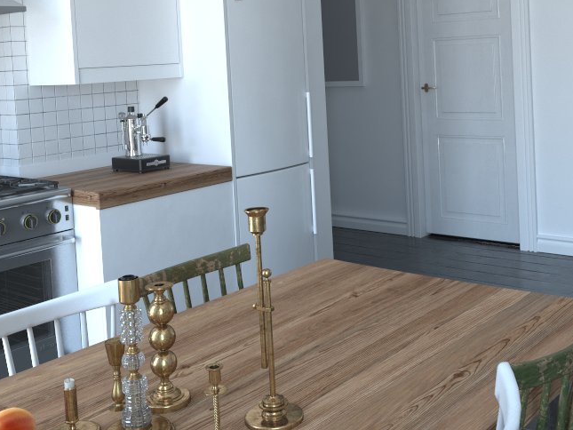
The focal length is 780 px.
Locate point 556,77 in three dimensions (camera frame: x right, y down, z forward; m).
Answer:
(1.78, -0.89, 5.01)

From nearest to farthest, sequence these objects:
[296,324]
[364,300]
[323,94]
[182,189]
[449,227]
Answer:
[296,324]
[364,300]
[182,189]
[323,94]
[449,227]

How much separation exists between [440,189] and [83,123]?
2828 millimetres

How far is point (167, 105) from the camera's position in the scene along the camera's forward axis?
4.17 metres

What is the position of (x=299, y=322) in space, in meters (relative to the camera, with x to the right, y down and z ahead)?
(0.04, 0.28, 2.13)

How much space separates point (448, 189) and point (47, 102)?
3.06 meters

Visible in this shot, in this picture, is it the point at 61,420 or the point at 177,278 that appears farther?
the point at 177,278

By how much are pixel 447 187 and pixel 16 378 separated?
171 inches

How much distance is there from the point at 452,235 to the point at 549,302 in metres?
3.95

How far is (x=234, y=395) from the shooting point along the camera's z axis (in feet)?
5.64

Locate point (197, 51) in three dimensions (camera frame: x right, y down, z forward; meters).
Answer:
(-0.46, -0.83, 3.95)

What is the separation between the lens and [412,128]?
19.0 ft

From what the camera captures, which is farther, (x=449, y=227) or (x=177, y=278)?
(x=449, y=227)

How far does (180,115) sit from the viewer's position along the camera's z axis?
4.12 meters

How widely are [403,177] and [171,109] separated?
2368 mm

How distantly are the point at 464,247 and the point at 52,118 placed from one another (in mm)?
3009

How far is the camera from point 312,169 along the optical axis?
14.2 ft

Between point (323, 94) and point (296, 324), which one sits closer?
point (296, 324)

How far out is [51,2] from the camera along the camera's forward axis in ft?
11.8

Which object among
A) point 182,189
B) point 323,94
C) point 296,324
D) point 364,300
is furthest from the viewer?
point 323,94

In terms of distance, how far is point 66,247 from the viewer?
349 centimetres

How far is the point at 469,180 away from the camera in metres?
5.65

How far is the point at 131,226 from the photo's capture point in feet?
11.5
